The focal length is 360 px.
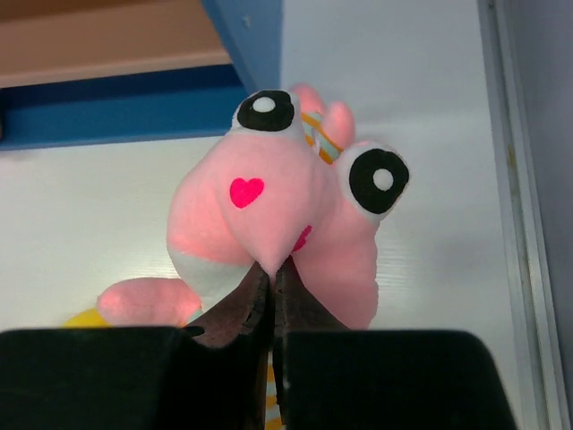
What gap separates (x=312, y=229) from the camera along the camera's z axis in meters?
0.14

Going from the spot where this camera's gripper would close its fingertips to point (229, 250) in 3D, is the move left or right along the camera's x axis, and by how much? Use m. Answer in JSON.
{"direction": "left", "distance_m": 0.019}

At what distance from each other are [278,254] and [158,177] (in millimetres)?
343

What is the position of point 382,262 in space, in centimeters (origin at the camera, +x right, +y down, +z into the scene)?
(9.5, 4.5, 35.8)

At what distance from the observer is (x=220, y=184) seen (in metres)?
0.14

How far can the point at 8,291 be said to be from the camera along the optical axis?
1.421 ft

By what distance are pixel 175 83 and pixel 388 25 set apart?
0.27 meters

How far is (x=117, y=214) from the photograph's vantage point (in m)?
0.43

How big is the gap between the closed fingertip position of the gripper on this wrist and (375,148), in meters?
0.07

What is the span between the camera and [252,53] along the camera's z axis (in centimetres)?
31.5

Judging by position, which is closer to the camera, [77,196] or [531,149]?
[531,149]

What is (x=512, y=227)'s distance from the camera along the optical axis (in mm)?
344

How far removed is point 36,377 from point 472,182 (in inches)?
15.46

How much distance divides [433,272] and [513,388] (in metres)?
0.12

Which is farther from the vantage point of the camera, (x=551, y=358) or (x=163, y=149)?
(x=163, y=149)

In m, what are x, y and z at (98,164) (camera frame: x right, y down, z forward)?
(-0.244, -0.068, 0.450)

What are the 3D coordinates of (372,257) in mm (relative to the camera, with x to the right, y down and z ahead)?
(38, 18, 160)

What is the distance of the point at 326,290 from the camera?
0.15 metres

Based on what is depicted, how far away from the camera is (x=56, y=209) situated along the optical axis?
44.7 cm

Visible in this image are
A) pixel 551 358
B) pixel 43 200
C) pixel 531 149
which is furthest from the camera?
pixel 43 200

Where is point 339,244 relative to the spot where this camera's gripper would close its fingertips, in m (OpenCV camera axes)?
(0.027, -0.008, 0.001)

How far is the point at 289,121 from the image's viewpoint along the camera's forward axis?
156 millimetres

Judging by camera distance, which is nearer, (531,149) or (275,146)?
(275,146)

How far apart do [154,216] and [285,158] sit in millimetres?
319

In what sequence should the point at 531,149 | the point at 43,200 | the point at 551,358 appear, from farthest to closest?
the point at 43,200 → the point at 531,149 → the point at 551,358

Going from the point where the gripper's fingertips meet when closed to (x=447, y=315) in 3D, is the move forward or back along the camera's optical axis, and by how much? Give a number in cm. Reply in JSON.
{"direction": "forward", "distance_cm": 18.6}
